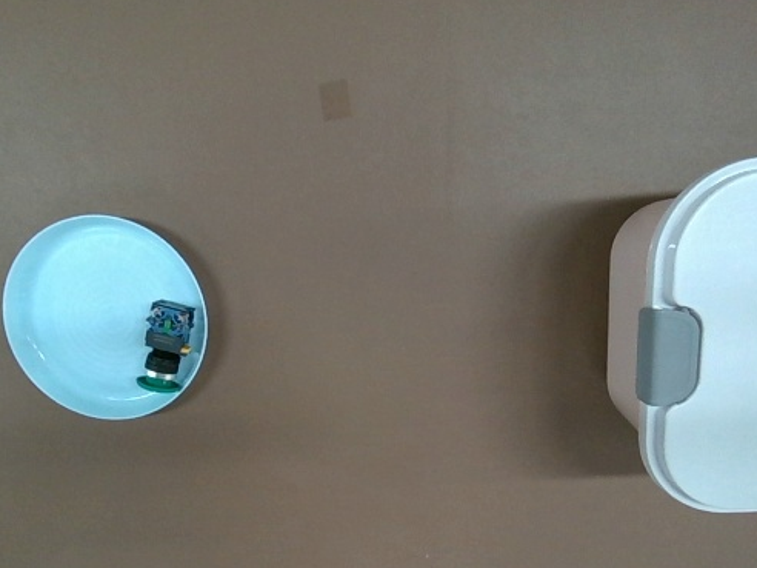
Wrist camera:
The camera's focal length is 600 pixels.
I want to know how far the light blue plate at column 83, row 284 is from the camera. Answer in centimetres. 54.4 centimetres
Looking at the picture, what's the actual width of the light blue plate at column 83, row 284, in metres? 0.188 metres
